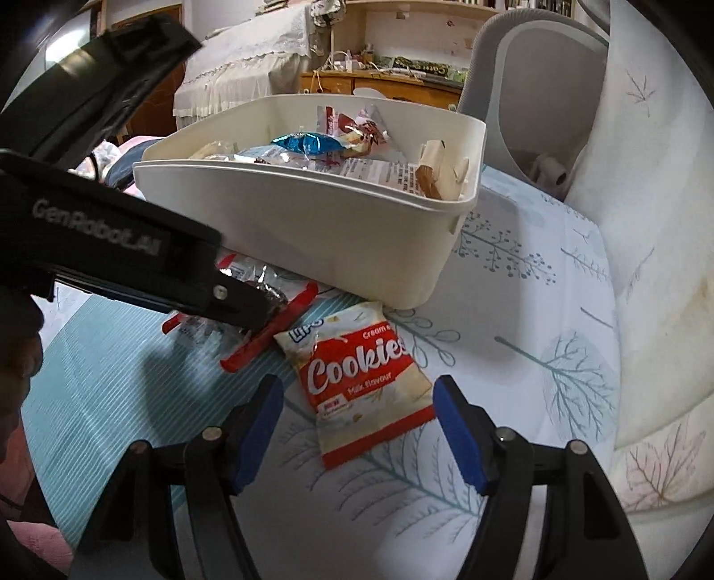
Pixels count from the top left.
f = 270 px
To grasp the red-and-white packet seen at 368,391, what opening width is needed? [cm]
5.8 cm
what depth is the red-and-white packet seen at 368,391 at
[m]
0.132 m
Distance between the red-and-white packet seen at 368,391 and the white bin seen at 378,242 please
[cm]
7.4 cm
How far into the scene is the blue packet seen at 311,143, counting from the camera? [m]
0.227 m
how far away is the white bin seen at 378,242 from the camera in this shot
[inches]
5.1 in
